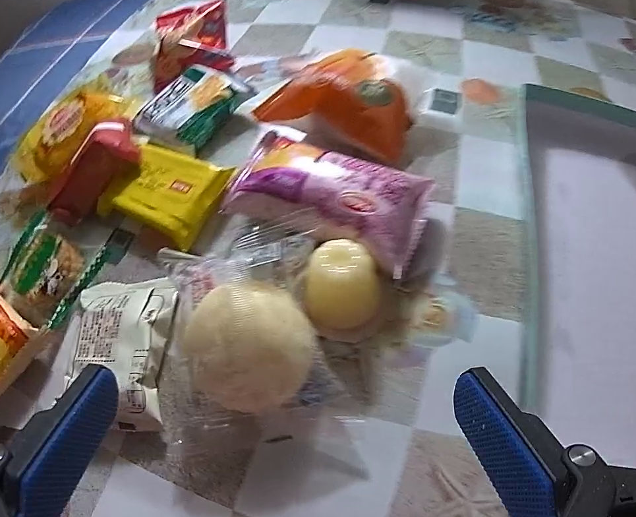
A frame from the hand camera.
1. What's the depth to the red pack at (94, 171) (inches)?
8.8 in
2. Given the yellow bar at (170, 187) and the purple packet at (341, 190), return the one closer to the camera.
The purple packet
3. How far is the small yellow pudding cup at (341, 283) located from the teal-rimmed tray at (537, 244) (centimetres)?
11.8 cm
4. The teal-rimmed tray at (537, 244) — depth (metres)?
0.204 m
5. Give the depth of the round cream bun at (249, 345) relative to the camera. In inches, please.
6.1 in
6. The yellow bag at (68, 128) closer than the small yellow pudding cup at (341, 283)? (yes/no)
No
